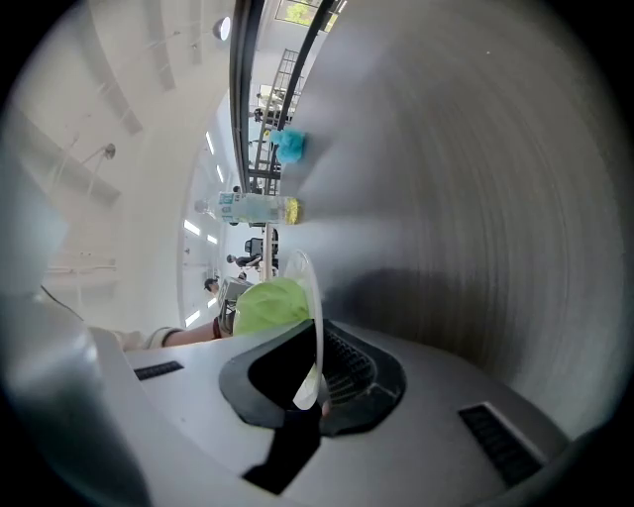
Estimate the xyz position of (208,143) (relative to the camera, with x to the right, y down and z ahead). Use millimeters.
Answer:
(-2723, -2706, 2801)

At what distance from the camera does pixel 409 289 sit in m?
0.078

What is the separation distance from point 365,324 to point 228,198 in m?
0.297

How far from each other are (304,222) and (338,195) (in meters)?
0.123

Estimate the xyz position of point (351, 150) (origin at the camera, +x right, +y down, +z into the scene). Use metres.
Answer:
(0.034, -0.100, 0.132)

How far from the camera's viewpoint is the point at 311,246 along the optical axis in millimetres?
236

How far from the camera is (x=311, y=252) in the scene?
0.774 ft

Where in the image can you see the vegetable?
[272, 304]

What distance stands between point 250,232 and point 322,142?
392.6 cm

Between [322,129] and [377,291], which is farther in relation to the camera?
[322,129]

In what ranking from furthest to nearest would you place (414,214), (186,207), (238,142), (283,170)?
(186,207) → (238,142) → (283,170) → (414,214)

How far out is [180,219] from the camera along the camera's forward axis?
2086 mm

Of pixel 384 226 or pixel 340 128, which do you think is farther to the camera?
pixel 340 128

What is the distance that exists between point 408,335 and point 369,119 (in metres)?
0.168

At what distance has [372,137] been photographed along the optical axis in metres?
0.101

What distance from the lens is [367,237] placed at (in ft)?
0.378

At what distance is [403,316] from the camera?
0.080 meters

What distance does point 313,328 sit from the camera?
0.317ft
